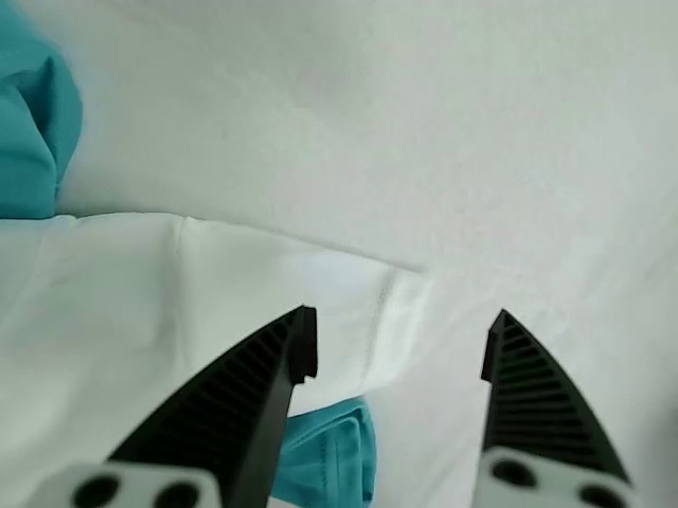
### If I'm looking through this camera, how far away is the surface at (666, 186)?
19.5 centimetres

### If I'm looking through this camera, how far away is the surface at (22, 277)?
17.3 centimetres

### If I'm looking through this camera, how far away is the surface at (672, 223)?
19.9 centimetres

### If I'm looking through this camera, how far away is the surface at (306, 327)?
12.3 centimetres

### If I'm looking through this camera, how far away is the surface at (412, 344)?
21.4 centimetres

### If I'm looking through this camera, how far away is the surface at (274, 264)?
20.2 centimetres

